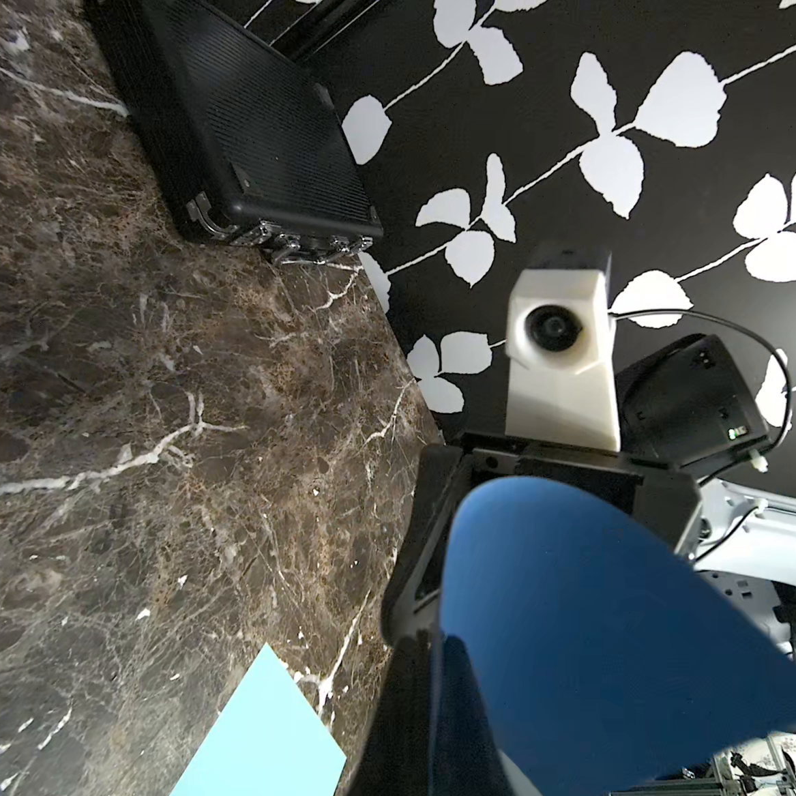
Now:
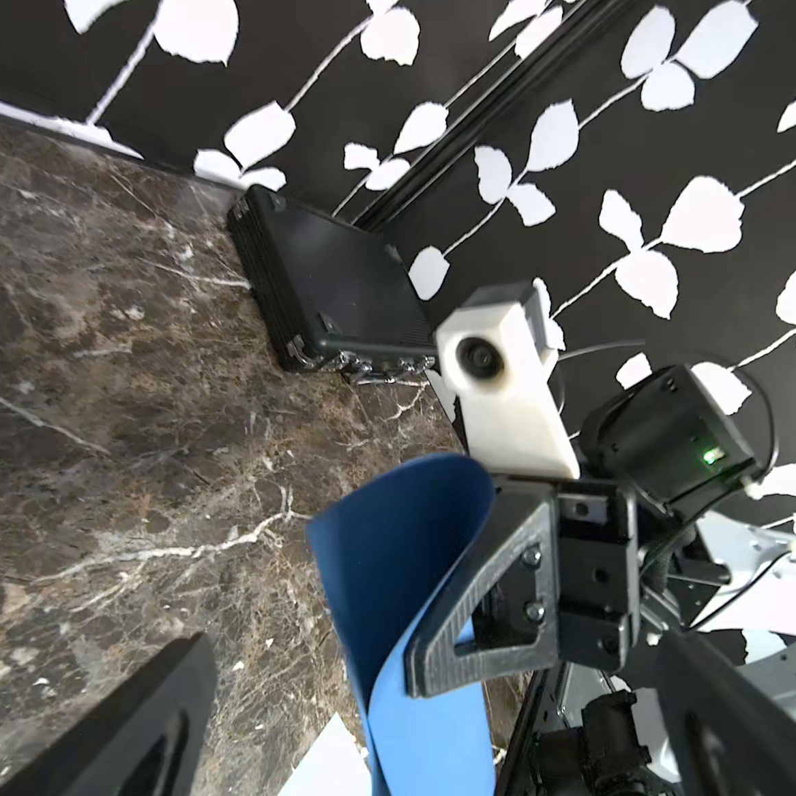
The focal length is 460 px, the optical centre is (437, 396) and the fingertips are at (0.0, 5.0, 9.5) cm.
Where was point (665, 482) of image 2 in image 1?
[682, 450]
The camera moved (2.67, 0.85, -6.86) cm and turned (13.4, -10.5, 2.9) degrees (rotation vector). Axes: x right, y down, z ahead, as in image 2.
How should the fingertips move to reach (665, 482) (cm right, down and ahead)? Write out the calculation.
In image 1: (682, 450)
Lens distortion: small
Corrected for the turn = (682, 450) rotated by (-13.4, 10.5, -2.9) degrees = (829, 562)
Disparity in x = 829 - 665 = 164 px
Pixels from centre = 829 - 437 = 392 px
Depth = (focal length * move right - pixels from centre * move ahead) / disparity = (460 * 2.67 - 392 * (-6.86)) / 164 = (1228.2 - (-2689.12)) / 164 = 3917.32 / 164 = 23.9 cm
Right of the camera: about 11.9 cm
Down from the camera: about 4.2 cm
Offset = (right, down, depth) - fingertips = (11.9, 4.2, 23.9) - (0.0, 5.0, 9.5) = (11.9, -0.8, 14.4) cm
Between the fingers? no
